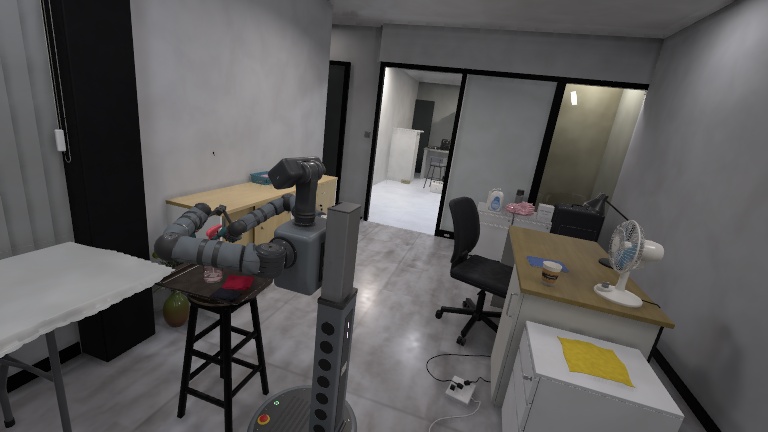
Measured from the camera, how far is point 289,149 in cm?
349.2

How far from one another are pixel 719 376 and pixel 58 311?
3144mm

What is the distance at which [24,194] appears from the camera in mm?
1457

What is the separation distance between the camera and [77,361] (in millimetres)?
1832

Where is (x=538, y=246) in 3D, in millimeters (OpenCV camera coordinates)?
(1078, 213, 2343)

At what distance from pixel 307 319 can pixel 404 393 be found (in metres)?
0.907

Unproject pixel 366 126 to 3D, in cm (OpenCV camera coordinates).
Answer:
(-24.8, -127.0, 476.5)

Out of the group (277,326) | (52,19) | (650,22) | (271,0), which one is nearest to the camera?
(52,19)

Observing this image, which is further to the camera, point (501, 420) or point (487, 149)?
point (487, 149)

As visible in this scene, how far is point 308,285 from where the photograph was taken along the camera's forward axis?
42.85 inches

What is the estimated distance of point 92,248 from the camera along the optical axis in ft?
5.106

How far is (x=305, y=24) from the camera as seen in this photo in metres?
3.326

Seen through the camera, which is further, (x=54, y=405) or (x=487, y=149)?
(x=487, y=149)

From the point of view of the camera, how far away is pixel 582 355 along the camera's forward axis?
146.4cm

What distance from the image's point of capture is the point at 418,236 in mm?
4544

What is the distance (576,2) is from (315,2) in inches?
95.35

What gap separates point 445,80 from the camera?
8792 millimetres

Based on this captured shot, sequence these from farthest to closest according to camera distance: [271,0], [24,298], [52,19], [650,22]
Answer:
1. [650,22]
2. [271,0]
3. [52,19]
4. [24,298]

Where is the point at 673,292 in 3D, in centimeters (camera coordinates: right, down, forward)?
(212.6, 56.2, 246.7)

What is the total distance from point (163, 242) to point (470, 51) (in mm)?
4028

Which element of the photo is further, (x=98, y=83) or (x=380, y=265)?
(x=380, y=265)

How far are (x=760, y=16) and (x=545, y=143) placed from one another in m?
1.932

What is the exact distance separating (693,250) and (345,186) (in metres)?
3.933
